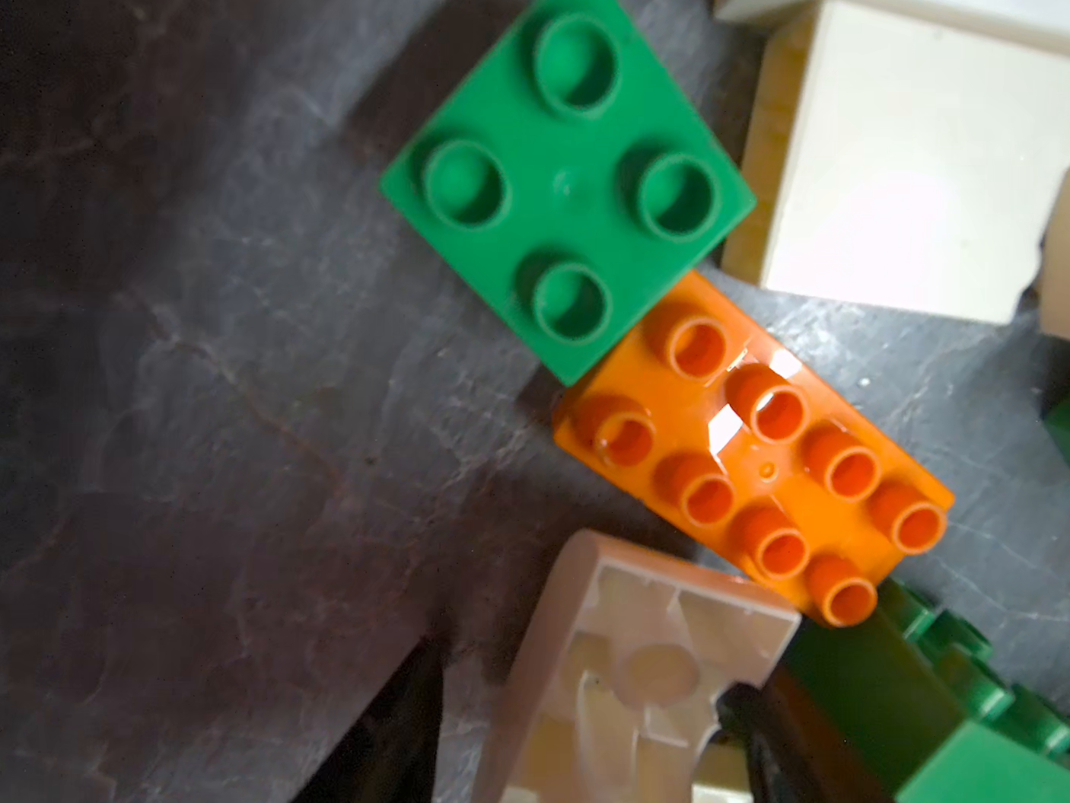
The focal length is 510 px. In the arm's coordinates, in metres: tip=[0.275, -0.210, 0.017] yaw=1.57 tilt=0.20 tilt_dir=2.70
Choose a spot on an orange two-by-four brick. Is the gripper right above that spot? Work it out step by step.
Orange two-by-four brick: at (704, 421)
Spot straight below the gripper: (589, 664)
Offset right in the image ≈ 0.018 m
Offset up in the image ≈ 0.046 m
Image right, in the arm's axes = (cos(yaw), sin(yaw)) = (cos(1.57), sin(1.57)) = (0.001, 1.000)
Image up, in the arm's axes = (-sin(yaw), cos(yaw)) = (-1.000, 0.001)
Move = offset right × image right + offset up × image up = 0.018 × (0.001, 1.000) + 0.046 × (-1.000, 0.001) = (-0.046, 0.018) m
New position = tip + move = (0.275, -0.210) + (-0.046, 0.018) = (0.229, -0.192) m
Distance to move = √((-0.046)² + 0.018²) = 0.049 m
Lined up (within 0.02 m)? 0.049 ≥ 0.02, so no
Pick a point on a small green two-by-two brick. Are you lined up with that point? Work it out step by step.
Small green two-by-two brick: at (567, 183)
Spot straight below the gripper: (589, 664)
Offset right in the image ≈ -0.003 m
Offset up in the image ≈ 0.078 m
Image right, in the arm's axes = (cos(yaw), sin(yaw)) = (cos(1.57), sin(1.57)) = (0.001, 1.000)
Image up, in the arm's axes = (-sin(yaw), cos(yaw)) = (-1.000, 0.001)
Move = offset right × image right + offset up × image up = -0.003 × (0.001, 1.000) + 0.078 × (-1.000, 0.001) = (-0.078, -0.003) m
New position = tip + move = (0.275, -0.210) + (-0.078, -0.003) = (0.197, -0.213) m
Distance to move = √((-0.078)² + (-0.003)²) = 0.078 m
Lined up (within 0.02 m)? 0.078 ≥ 0.02, so no
